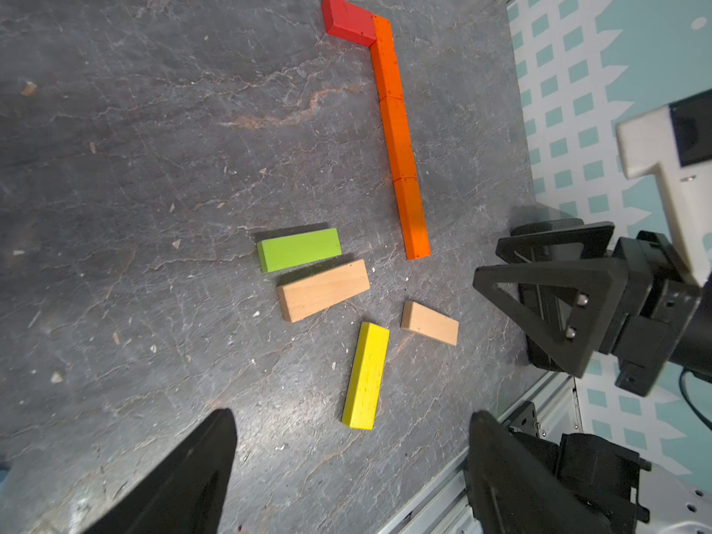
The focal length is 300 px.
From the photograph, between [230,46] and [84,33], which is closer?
[84,33]

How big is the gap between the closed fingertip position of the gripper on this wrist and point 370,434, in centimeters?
23.1

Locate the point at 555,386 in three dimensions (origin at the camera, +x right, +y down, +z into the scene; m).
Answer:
(0.375, 0.210, 0.577)

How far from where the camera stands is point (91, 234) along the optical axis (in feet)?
0.582

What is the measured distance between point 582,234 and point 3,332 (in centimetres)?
37.0

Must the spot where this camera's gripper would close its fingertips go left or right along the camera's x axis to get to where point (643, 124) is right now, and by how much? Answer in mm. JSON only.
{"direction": "right", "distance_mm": 154}

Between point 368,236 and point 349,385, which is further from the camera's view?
point 368,236

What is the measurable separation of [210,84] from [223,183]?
0.244ft

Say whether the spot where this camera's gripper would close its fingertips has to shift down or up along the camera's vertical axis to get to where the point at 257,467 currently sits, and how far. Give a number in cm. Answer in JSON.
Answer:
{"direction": "down", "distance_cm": 9.5}

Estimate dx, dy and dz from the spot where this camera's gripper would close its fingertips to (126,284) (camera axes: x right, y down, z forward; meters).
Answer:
(-0.144, -0.038, 0.090)

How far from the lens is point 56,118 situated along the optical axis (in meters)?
0.171

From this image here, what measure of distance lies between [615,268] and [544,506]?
0.152 m

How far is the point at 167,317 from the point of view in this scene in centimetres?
19.9

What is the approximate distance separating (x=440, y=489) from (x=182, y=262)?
0.363 m

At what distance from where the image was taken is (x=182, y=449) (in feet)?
0.251

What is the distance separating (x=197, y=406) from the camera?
0.679 ft

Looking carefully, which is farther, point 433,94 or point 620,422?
point 620,422

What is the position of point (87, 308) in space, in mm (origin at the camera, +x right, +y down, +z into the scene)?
(-161, 23, 174)

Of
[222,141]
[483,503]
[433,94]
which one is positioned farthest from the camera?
[433,94]

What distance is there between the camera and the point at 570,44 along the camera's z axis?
586 millimetres

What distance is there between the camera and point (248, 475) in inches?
8.85

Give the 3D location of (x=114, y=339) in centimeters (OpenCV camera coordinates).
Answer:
(-14.9, 4.2, 18.1)

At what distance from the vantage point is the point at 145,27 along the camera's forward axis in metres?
0.203

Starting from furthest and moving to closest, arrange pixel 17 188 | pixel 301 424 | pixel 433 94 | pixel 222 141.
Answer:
pixel 433 94 > pixel 301 424 > pixel 222 141 > pixel 17 188

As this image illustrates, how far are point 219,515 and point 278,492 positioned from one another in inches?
7.07

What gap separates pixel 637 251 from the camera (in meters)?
0.186

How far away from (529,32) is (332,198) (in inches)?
26.17
